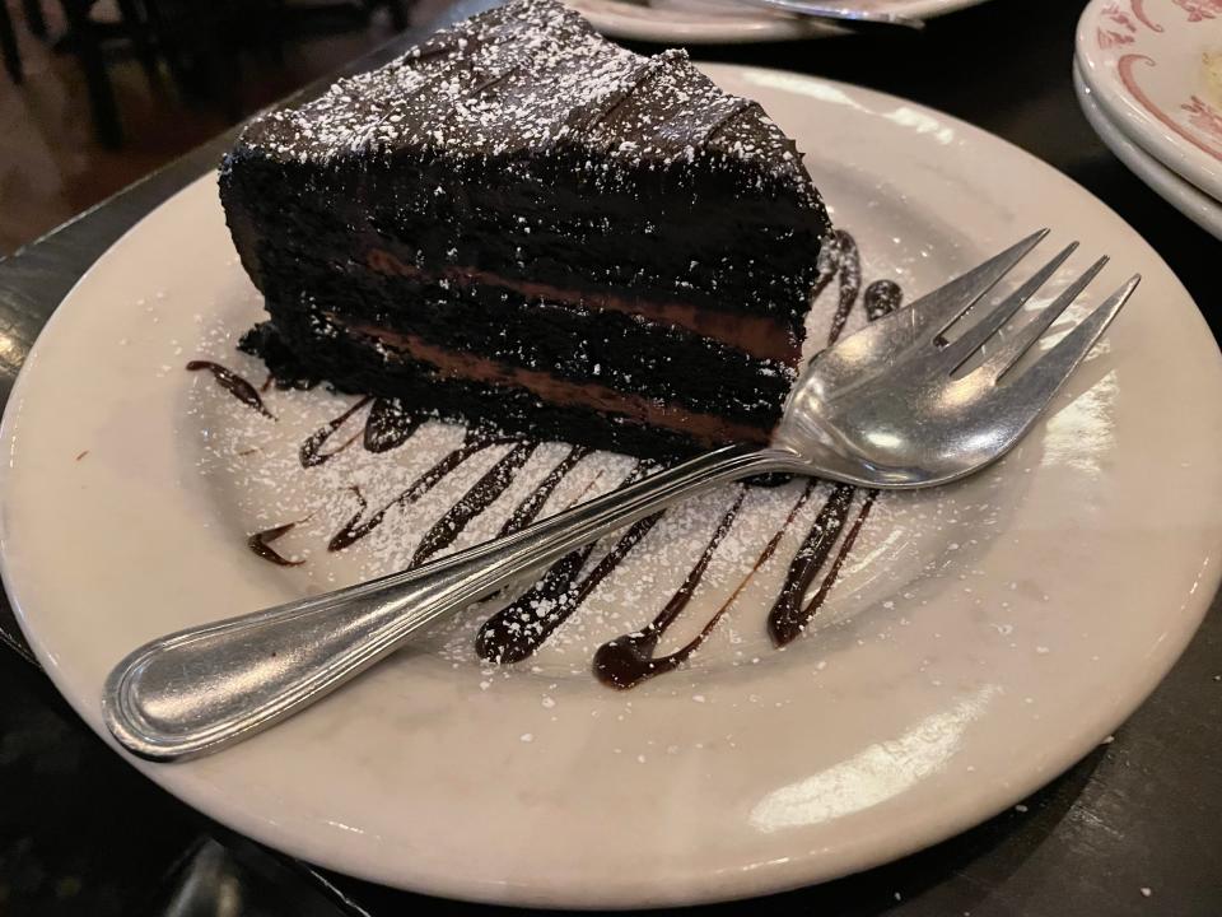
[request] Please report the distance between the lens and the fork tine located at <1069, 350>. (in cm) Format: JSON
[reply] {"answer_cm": 21.1}
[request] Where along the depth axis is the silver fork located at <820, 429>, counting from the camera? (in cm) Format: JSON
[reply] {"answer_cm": 22.1}
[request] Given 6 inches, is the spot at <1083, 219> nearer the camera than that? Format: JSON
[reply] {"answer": false}
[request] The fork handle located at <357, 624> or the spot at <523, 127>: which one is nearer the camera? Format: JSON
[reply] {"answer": "fork handle located at <357, 624>"}
